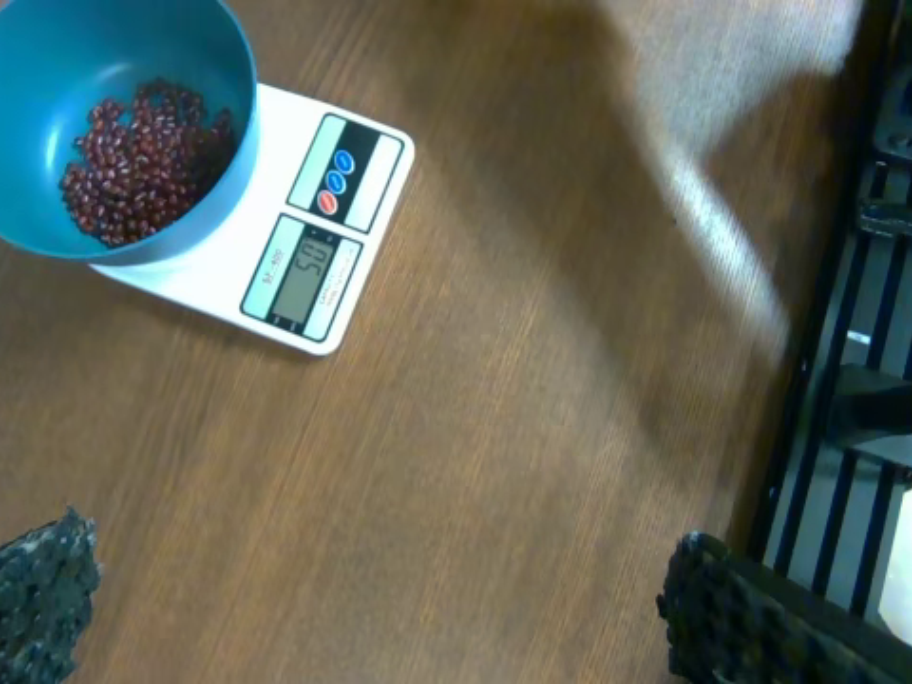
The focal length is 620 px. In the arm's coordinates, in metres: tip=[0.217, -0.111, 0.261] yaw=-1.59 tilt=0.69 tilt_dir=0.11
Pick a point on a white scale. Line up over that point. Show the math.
White scale: at (272, 274)
Where the gripper would land: (436, 506)
Error right in the picture ≈ -0.098 m
Error up in the picture ≈ 0.135 m
Picture right, in the arm's axes = (cos(yaw), sin(yaw)) = (cos(-1.59), sin(-1.59)) = (-0.019, -1.000)
Picture up, in the arm's axes = (-sin(yaw), cos(yaw)) = (1.000, -0.019)
Move = error right × picture right + error up × picture up = -0.098 × (-0.019, -1.000) + 0.135 × (1.000, -0.019) = (0.137, 0.095) m
Goal = tip + move = (0.217, -0.111) + (0.137, 0.095) = (0.354, -0.016) m
Length of the move = √(0.137² + 0.095²) = 0.167 m
Lined up before moving (within 0.02 m)? 0.167 ≥ 0.02, so no
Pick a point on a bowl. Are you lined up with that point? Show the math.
Bowl: at (61, 54)
Where the gripper would land: (436, 506)
Error right in the picture ≈ -0.217 m
Error up in the picture ≈ 0.257 m
Picture right, in the arm's axes = (cos(yaw), sin(yaw)) = (cos(-1.59), sin(-1.59)) = (-0.019, -1.000)
Picture up, in the arm's axes = (-sin(yaw), cos(yaw)) = (1.000, -0.019)
Move = error right × picture right + error up × picture up = -0.217 × (-0.019, -1.000) + 0.257 × (1.000, -0.019) = (0.261, 0.212) m
Goal = tip + move = (0.217, -0.111) + (0.261, 0.212) = (0.478, 0.101) m
Length of the move = √(0.261² + 0.212²) = 0.336 m
Lined up (within 0.02 m)? 0.336 ≥ 0.02, so no
